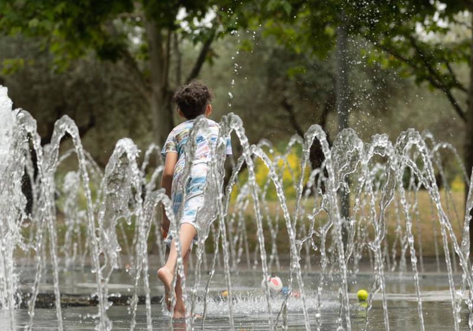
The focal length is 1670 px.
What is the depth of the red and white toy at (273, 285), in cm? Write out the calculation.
Endpoints: (261, 285), (282, 285)
True size ≈ 15.5 cm
Apparent size = 282 - 261 = 21 px
Distance from the camera = focal length * true size / apparent size = 1670 * 15.5 / 21 = 1232.6 cm
